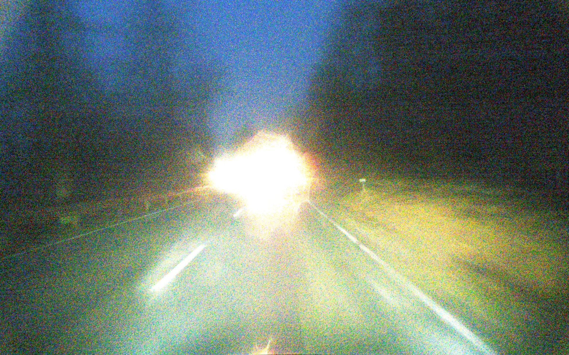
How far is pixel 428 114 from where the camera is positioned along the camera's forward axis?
22360mm

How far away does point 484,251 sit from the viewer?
8.32m

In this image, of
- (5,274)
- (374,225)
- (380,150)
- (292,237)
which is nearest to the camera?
(5,274)

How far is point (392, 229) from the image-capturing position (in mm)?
13186

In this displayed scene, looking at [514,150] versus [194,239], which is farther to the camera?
[514,150]

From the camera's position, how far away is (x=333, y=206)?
71.3 feet

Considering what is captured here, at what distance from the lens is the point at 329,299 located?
20.8 feet

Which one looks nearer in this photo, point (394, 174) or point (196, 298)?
point (196, 298)

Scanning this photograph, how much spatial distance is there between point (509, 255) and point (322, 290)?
3197 millimetres

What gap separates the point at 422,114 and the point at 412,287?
17.0 meters

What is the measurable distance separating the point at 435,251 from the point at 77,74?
66.0 feet

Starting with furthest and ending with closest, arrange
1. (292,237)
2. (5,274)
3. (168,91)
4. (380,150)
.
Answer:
(168,91), (380,150), (292,237), (5,274)

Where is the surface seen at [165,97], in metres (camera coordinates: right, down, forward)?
(-11.16, -6.68, 43.34)

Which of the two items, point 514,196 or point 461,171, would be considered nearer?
point 514,196

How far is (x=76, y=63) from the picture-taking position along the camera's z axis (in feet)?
73.0

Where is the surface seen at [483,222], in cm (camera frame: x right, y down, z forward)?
(412, 96, 1017)

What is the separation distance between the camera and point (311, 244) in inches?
437

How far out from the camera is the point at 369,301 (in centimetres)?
617

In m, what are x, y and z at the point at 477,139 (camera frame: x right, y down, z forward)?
(7.66, -1.36, 19.46)

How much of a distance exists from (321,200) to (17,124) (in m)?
15.1

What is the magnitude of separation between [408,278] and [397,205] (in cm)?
895

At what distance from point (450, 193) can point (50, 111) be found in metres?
16.4

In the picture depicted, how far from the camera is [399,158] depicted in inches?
1175
